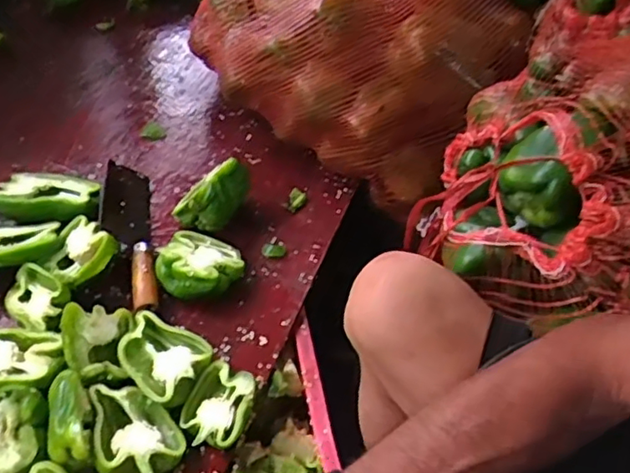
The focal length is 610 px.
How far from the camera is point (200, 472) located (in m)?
0.575

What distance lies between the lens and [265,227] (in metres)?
0.763

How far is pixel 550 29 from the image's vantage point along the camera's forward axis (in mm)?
784

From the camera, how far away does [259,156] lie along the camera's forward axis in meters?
0.844

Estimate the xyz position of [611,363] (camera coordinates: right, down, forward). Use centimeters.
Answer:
(17.2, 7.4, 35.7)

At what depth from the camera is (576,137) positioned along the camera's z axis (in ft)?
1.728

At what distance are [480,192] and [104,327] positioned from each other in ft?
1.319

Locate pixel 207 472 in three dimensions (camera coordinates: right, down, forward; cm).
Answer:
(-10.1, 22.2, 57.6)

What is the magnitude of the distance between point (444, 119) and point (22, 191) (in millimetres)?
510

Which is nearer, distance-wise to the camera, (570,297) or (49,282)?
(570,297)

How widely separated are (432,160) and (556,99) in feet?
0.603

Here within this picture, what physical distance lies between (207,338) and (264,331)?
0.202 ft

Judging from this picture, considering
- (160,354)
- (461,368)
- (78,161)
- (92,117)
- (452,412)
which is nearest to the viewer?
(452,412)

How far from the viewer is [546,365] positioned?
38.1 cm

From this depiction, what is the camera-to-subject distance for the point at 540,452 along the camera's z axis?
1.256 ft

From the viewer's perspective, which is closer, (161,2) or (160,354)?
(160,354)

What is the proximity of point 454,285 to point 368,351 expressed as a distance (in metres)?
0.082

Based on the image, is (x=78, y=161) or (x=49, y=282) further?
(x=78, y=161)

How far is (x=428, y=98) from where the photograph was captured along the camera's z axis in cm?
73.0

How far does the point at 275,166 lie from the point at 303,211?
91mm

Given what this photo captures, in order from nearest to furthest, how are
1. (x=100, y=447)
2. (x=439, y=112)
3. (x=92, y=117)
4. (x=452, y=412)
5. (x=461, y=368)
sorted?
(x=452, y=412), (x=461, y=368), (x=100, y=447), (x=439, y=112), (x=92, y=117)

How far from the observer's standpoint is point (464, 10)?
0.743 meters

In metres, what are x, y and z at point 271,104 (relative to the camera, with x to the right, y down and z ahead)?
(-0.055, -0.167, 0.772)
